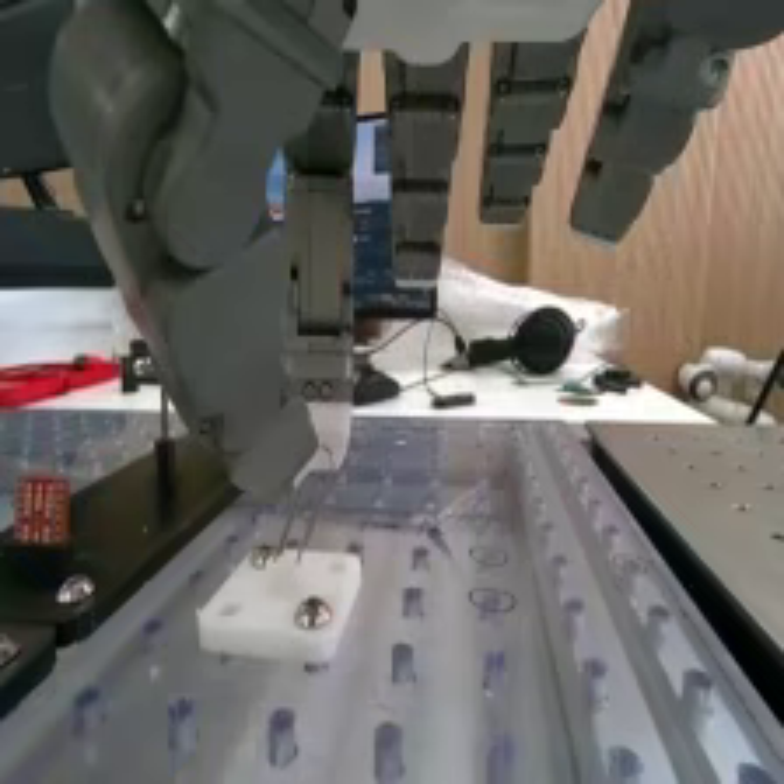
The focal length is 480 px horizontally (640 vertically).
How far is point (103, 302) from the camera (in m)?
1.29
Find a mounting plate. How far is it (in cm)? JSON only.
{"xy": [281, 607], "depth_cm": 13.6}
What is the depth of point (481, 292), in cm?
100.5
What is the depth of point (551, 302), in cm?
102.7
